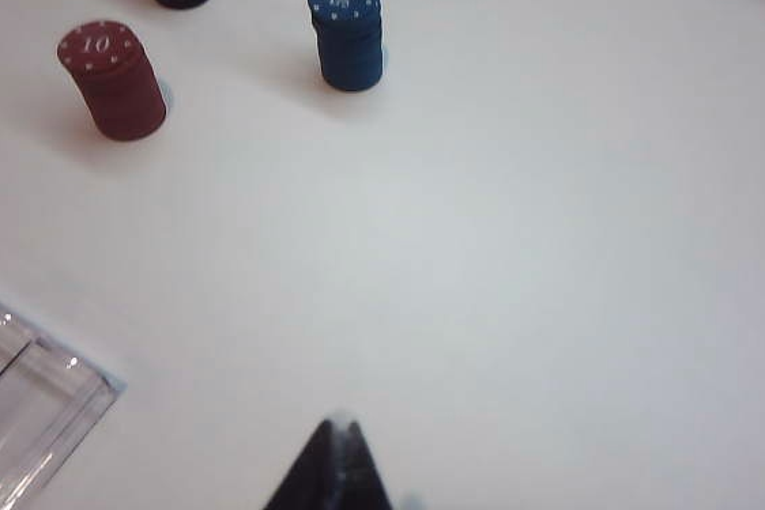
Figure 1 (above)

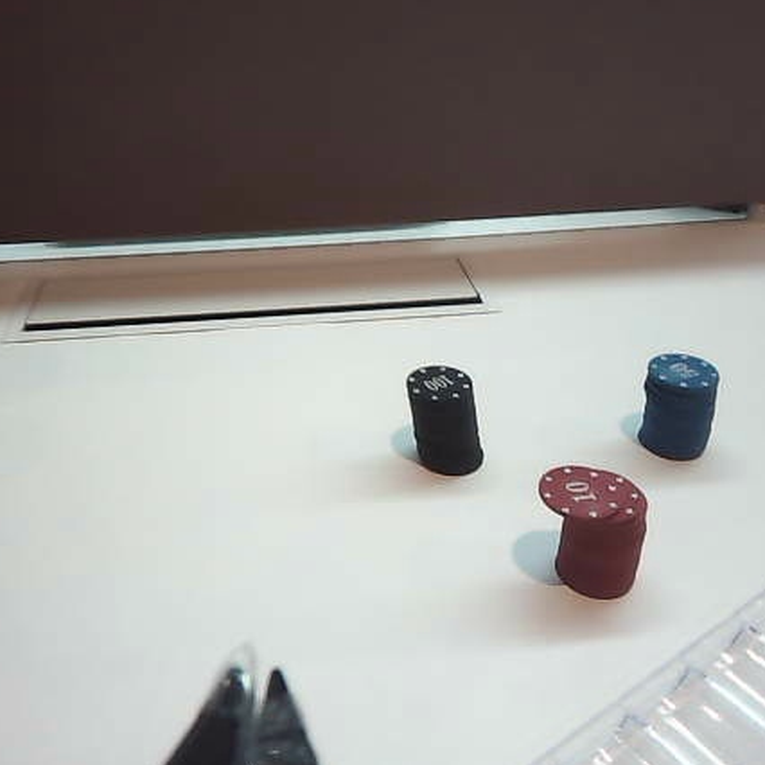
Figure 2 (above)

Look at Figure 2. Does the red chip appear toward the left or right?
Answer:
right
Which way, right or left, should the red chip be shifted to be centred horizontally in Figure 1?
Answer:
right
